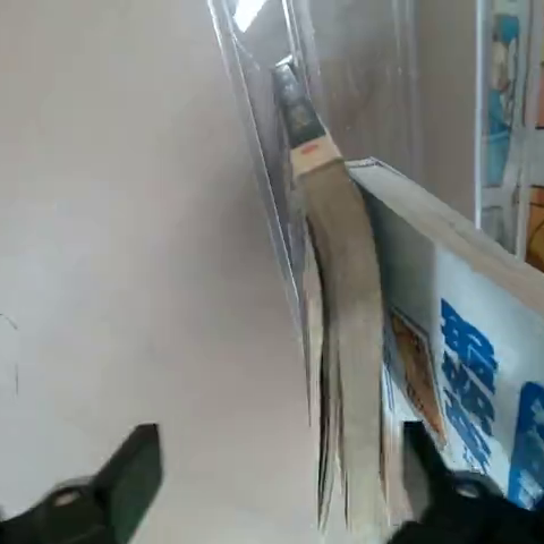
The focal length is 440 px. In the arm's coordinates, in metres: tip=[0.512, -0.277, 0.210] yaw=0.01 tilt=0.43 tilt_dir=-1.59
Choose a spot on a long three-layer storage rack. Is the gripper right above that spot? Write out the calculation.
Long three-layer storage rack: pixel (273, 147)
Going straight down, the gripper lands at: (301, 205)
Offset right in the picture ≈ -0.020 m
Offset up in the picture ≈ 0.044 m
Picture right, in the arm's axes = (cos(yaw), sin(yaw)) = (cos(0.01), sin(0.01)) = (1.000, 0.010)
Picture up, in the arm's axes = (-sin(yaw), cos(yaw)) = (-0.010, 1.000)
Move = offset right · picture right + offset up · picture up = -0.020 · (1.000, 0.010) + 0.044 · (-0.010, 1.000) = (-0.020, 0.044) m
Goal = tip + move = (0.512, -0.277) + (-0.020, 0.044) = (0.492, -0.233) m
Length of the move = √((-0.020)² + 0.044²) = 0.048 m
Lined up (within 0.02 m)? 0.048 ≥ 0.02, so no
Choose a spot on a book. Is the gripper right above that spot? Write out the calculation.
Book: pixel (342, 374)
Going straight down, the gripper lands at: (301, 205)
Offset right in the picture ≈ 0.019 m
Offset up in the picture ≈ 0.019 m (measured in the arm's xy plane; from this camera angle, the point appears below the landing spot)
Picture right, in the arm's axes = (cos(yaw), sin(yaw)) = (cos(0.01), sin(0.01)) = (1.000, 0.010)
Picture up, in the arm's axes = (-sin(yaw), cos(yaw)) = (-0.010, 1.000)
Move = offset right · picture right + offset up · picture up = 0.019 · (1.000, 0.010) + 0.019 · (-0.010, 1.000) = (0.019, 0.019) m
Goal = tip + move = (0.512, -0.277) + (0.019, 0.019) = (0.531, -0.258) m
Length of the move = √(0.019² + 0.019²) = 0.027 m
Lined up (within 0.02 m)? 0.027 ≥ 0.02, so no
